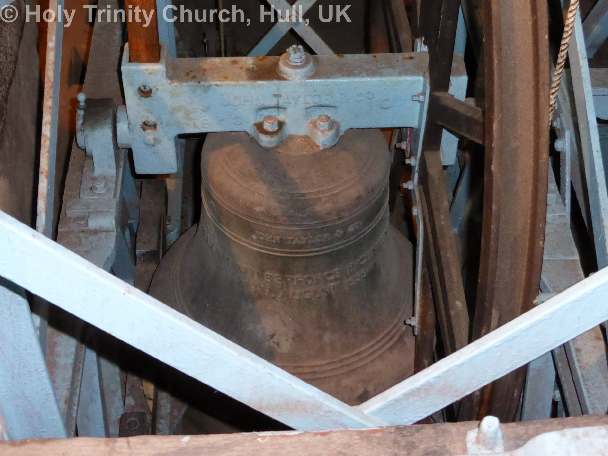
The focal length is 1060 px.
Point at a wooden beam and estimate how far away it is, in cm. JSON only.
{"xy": [456, 115], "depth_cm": 258.0}
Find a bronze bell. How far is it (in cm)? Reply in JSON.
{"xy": [298, 261], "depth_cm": 262.9}
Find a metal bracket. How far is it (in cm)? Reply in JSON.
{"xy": [263, 96], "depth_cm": 256.0}
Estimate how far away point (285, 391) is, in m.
1.908
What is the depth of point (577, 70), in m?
2.670
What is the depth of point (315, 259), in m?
2.631
